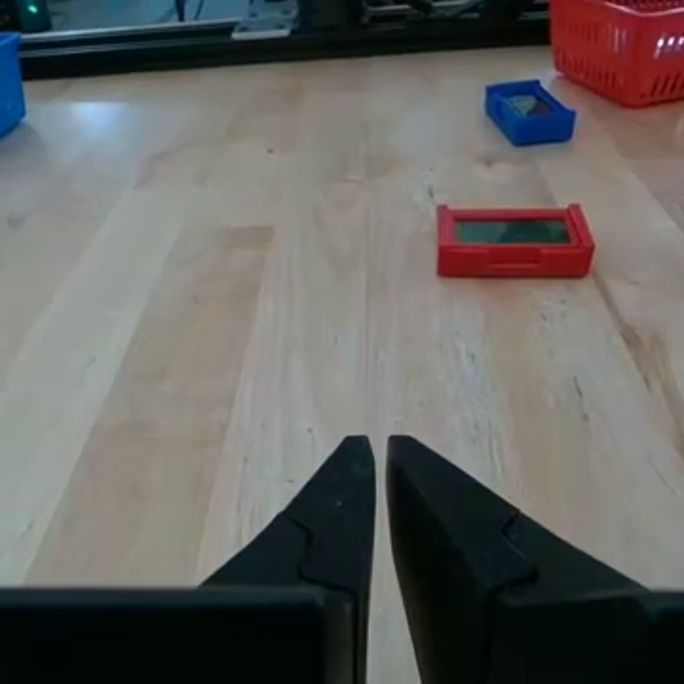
Comparing how far the red case at 470,259 and the red basket are from the camera, the farther is the red basket.
As far as I can tell, the small blue case at 542,126 is 34.9cm from the camera.
